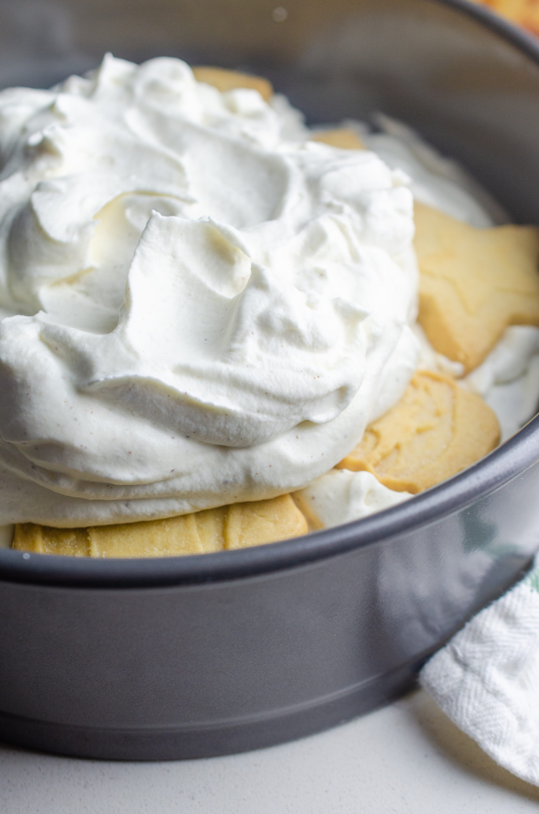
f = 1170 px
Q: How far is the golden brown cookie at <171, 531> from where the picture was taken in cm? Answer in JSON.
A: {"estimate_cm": 25.7}
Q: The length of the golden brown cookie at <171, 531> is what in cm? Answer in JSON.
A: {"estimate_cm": 6.5}
